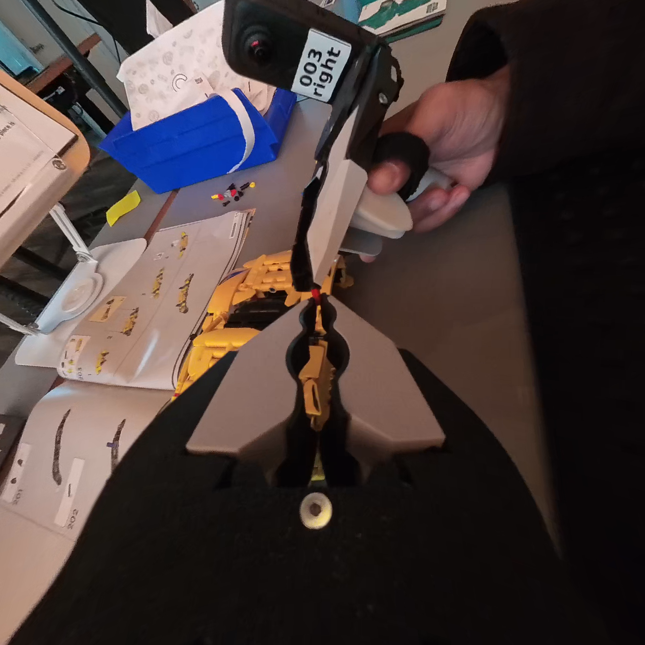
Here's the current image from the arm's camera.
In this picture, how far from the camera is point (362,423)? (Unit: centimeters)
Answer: approx. 7.0cm
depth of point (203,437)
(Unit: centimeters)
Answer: approx. 6.6cm
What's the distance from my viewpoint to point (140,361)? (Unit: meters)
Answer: approx. 0.293m
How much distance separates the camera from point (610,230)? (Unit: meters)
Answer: approx. 0.182m
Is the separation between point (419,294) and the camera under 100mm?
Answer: no
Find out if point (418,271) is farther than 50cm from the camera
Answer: no
